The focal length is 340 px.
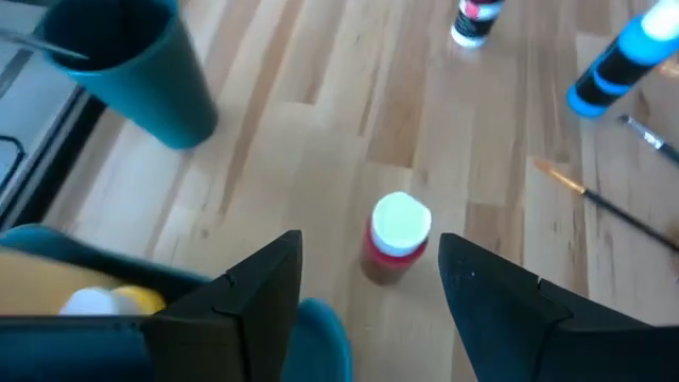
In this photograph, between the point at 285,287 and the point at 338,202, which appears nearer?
the point at 285,287

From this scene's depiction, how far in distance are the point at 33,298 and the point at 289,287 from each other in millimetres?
130

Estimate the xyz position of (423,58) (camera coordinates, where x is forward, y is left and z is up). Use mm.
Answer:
(318, -76, 125)

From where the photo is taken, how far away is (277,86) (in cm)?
31.0

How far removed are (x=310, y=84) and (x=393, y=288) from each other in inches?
7.47

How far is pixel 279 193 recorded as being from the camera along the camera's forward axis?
270mm

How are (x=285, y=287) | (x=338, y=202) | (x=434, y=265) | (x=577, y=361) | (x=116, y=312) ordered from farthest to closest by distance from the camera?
(x=338, y=202)
(x=434, y=265)
(x=116, y=312)
(x=285, y=287)
(x=577, y=361)

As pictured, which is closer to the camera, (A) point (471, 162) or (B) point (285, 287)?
(B) point (285, 287)

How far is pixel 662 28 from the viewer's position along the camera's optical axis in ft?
0.70

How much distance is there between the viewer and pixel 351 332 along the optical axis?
0.23m

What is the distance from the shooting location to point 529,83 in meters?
0.30

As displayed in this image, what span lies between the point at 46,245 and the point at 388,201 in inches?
7.42

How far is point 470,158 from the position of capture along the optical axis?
278mm

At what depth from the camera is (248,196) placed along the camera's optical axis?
0.27 meters

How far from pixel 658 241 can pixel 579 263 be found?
2.47 inches

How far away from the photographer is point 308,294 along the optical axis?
24.1 cm

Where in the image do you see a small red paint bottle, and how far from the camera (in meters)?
[396,243], 0.153 meters

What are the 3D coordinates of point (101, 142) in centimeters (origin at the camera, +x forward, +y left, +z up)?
(29.1, 20.6, 4.4)
